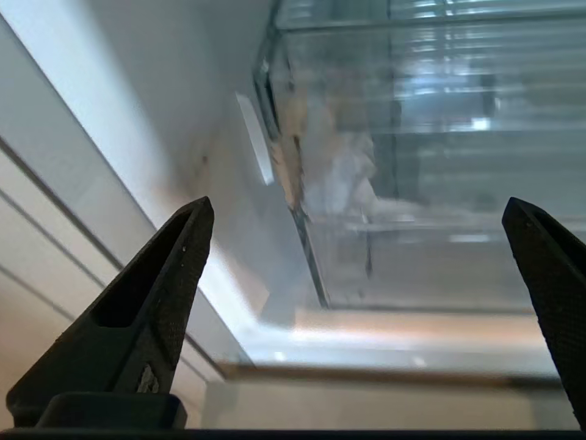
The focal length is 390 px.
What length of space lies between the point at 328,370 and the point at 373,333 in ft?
0.161

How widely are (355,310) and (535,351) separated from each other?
10.3 centimetres

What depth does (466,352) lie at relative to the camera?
223mm

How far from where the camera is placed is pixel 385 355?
23.6 cm

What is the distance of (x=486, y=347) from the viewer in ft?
0.711

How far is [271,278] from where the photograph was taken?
23.4 centimetres

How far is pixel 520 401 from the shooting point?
0.742 ft

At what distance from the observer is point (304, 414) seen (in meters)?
0.244

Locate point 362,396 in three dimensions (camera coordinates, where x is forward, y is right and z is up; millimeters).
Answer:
(244, 43, -109)

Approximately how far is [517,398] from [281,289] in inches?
6.11

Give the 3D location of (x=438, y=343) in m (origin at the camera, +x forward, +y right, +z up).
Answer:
(0.222, 0.083, -0.070)

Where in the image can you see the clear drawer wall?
(485, 184)

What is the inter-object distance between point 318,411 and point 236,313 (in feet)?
0.264

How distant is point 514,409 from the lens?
0.736 ft

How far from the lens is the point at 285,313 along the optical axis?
23.4cm
